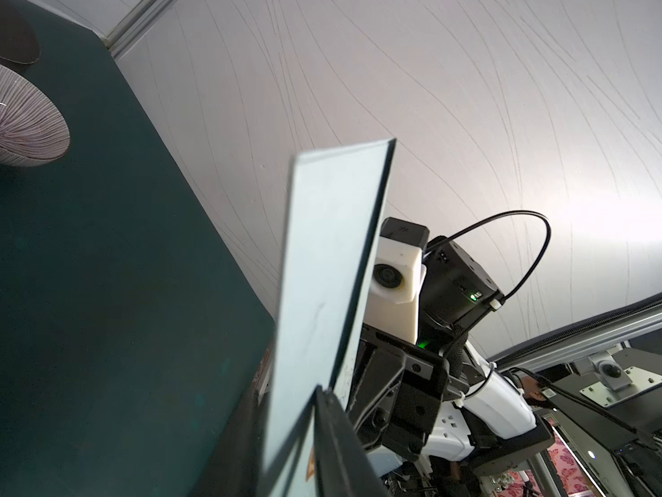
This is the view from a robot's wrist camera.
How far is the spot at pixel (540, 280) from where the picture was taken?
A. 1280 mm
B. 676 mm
B
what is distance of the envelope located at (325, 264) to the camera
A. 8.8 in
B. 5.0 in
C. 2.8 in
C
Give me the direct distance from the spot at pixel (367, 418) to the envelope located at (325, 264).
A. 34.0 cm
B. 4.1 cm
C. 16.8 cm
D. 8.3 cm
C
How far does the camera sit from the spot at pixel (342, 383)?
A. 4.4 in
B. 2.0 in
A
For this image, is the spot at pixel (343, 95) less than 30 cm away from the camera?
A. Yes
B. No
B
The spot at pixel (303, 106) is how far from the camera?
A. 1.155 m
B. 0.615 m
B
